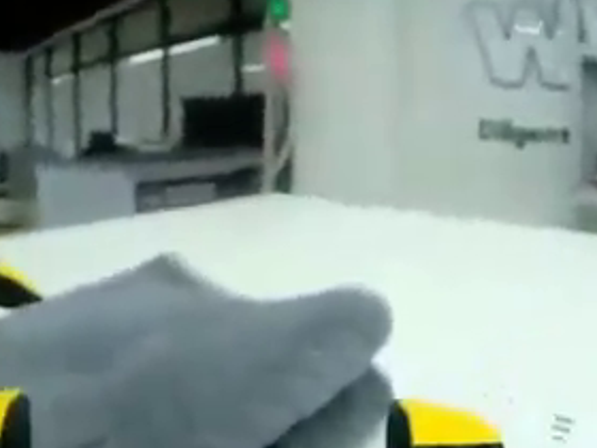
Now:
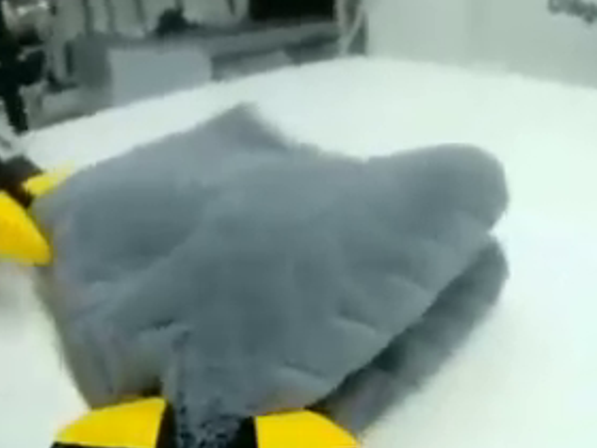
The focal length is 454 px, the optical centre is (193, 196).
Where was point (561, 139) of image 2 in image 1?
[458, 288]
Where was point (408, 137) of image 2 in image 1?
[278, 294]
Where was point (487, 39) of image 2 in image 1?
[414, 169]
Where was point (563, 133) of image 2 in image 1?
[463, 279]
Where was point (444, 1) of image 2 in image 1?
[372, 132]
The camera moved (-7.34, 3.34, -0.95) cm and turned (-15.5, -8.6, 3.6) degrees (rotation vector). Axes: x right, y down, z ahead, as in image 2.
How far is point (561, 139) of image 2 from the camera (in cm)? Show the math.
In image 1: (458, 288)
Lens distortion: too large to triangulate
Depth ≈ 38.4 cm
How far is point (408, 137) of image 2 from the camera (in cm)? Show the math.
In image 1: (278, 294)
Lens distortion: too large to triangulate
Depth ≈ 43.1 cm
